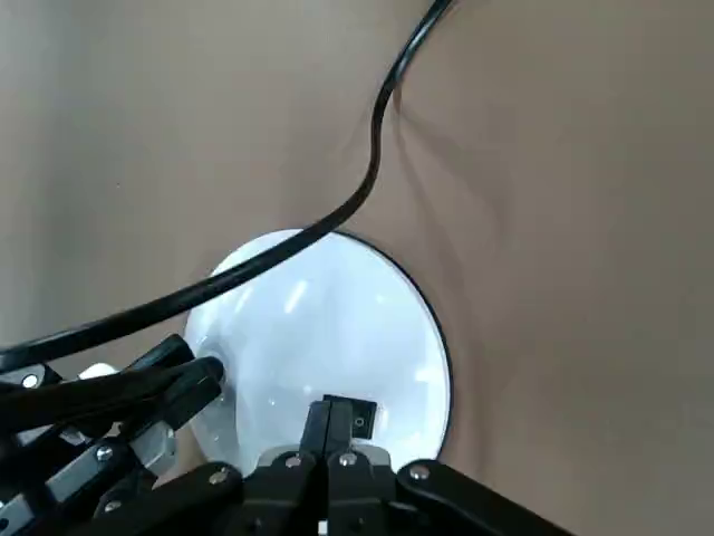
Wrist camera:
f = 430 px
[request] What's the camera depth reading for the spot at pixel column 245, row 232?
[reply] 222 mm
[request] Is the spot at pixel column 71, row 389 more remote from the camera than the spot at pixel column 171, row 404?
[reply] no
[request] distance from camera to the spot at pixel column 157, row 351?
[reply] 192 mm
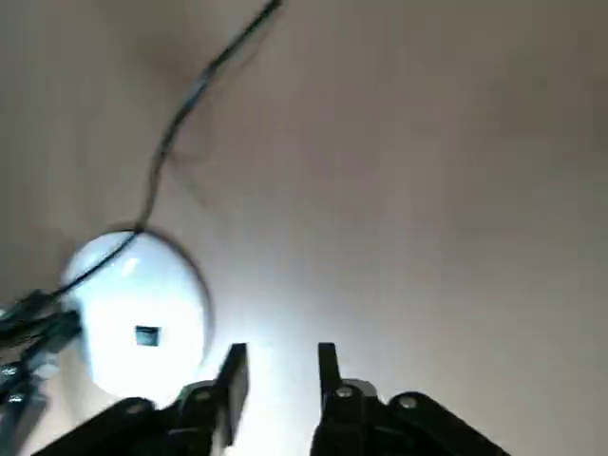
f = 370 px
[request] What's the camera depth reading for the spot at pixel column 302, row 42?
[reply] 251 mm
[request] distance from camera to the spot at pixel column 293, row 217?
[reply] 264 mm
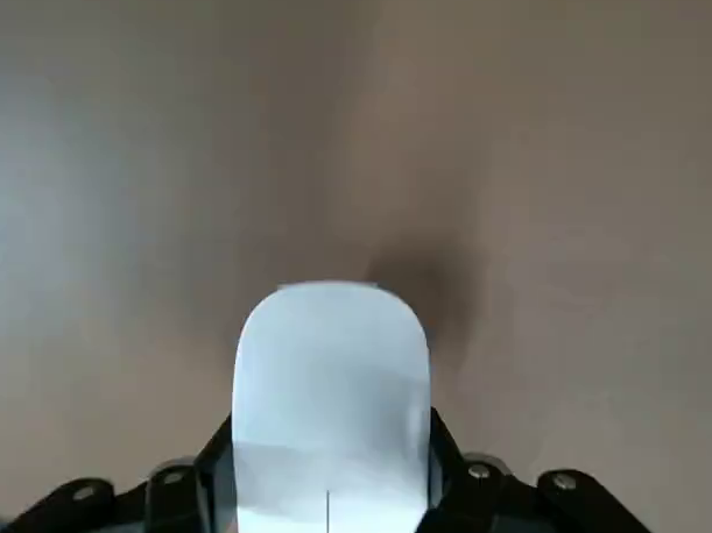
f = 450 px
[request] What's the camera depth reading for the spot at pixel column 436, row 83?
[reply] 152 mm
[request] distance from camera to the spot at pixel column 566, row 77?
[reply] 146 mm
